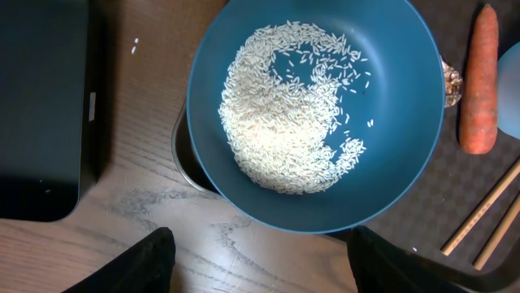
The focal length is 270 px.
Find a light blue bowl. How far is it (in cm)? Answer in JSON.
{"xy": [382, 24], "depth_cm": 21.5}
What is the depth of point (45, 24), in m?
0.211
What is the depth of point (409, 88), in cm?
22.5
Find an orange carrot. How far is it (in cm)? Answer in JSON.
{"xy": [477, 133], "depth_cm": 25.1}
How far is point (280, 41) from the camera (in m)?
0.226
